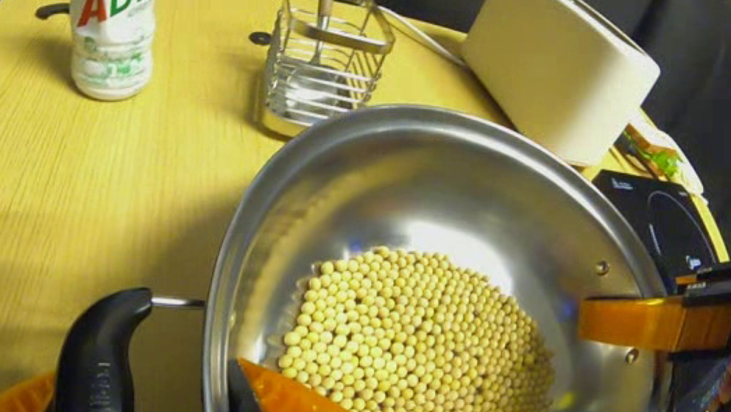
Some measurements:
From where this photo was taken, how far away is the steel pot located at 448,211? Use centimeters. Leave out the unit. 27.8
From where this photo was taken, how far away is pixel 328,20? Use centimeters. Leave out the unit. 33.3
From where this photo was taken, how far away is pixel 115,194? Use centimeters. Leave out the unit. 23.3
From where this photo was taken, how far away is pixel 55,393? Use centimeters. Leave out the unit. 8.9
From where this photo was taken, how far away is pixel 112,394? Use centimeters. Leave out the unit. 9.3
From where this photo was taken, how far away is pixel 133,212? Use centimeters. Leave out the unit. 23.2
